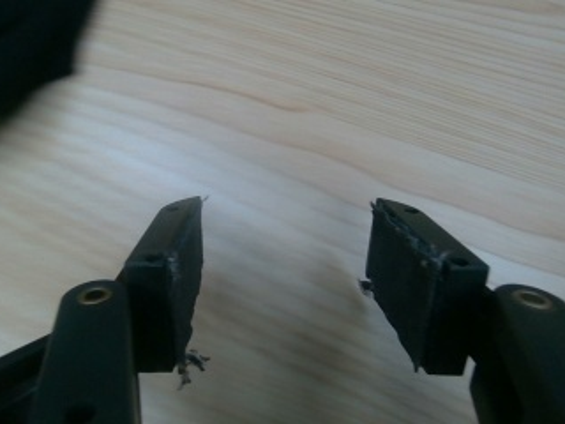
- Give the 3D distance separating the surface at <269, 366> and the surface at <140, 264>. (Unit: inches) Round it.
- Roughly 2 in in a straight line.
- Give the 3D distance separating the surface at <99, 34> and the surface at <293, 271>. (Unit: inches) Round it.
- Roughly 5 in in a straight line.
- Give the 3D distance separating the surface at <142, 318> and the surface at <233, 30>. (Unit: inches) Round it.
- Roughly 5 in in a straight line.
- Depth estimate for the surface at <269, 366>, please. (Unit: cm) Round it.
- 11 cm or so.
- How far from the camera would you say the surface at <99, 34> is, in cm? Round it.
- Roughly 15 cm from the viewpoint.
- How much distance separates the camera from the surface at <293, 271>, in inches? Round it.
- I'd say 5 in.
